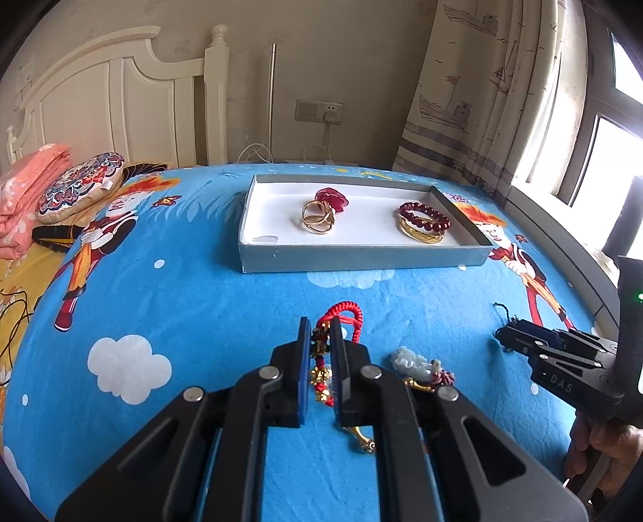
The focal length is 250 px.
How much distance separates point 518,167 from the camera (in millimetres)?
390

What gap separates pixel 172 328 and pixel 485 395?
0.855ft

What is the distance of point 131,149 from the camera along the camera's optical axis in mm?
715

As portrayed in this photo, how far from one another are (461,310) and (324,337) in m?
0.168

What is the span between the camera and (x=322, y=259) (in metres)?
0.225

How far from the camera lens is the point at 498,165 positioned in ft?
1.448

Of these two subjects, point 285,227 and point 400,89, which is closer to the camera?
point 285,227

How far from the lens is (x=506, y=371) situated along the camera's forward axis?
16.3 cm

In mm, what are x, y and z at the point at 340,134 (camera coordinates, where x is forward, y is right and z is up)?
(882, 82, 515)

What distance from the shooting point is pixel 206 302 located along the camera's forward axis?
0.639ft

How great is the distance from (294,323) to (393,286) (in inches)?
4.08

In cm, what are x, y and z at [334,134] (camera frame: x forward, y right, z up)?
(88.1, 5.8, 51.2)

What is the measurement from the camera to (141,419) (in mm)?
110

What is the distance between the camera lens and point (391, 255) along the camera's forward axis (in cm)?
23.5

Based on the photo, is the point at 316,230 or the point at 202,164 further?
the point at 202,164

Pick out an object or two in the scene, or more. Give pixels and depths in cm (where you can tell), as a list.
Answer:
- red cord bracelet (347, 315)
- white headboard (121, 100)
- grey box (362, 257): 23.1 cm
- dark red bead bracelet (426, 217)
- gold ring (318, 217)
- pale jade pendant (406, 359): 16.0 cm

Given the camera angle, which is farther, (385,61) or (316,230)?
(385,61)

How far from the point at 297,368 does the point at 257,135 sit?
959mm
